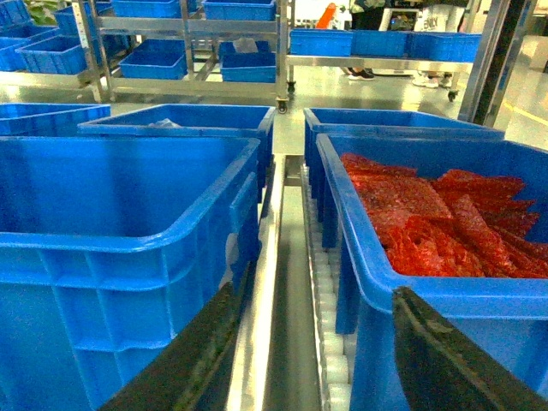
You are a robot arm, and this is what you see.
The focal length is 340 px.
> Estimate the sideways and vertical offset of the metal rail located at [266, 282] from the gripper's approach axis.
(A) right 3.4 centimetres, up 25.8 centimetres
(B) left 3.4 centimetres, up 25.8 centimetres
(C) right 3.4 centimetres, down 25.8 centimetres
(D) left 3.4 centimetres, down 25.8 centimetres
D
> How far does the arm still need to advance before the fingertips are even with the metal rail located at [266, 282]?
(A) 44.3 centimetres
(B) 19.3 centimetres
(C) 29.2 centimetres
C
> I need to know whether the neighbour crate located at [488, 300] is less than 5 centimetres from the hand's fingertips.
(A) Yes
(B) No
B
